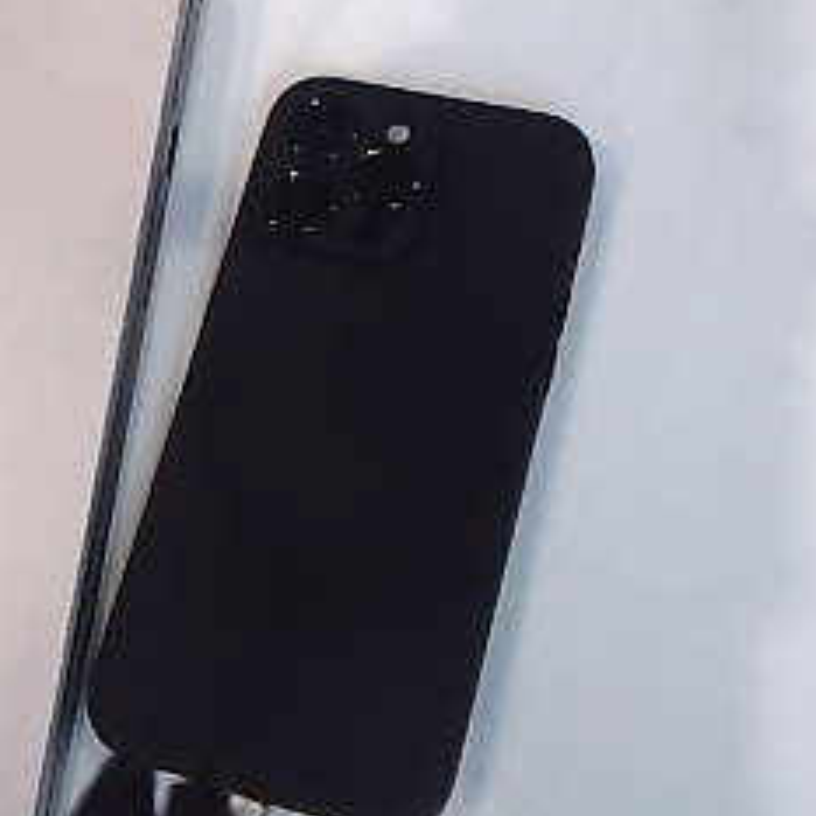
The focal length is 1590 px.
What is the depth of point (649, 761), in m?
0.327
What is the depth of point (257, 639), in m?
0.333
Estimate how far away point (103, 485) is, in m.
0.352
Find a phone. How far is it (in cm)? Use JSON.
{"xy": [351, 439], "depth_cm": 34.6}
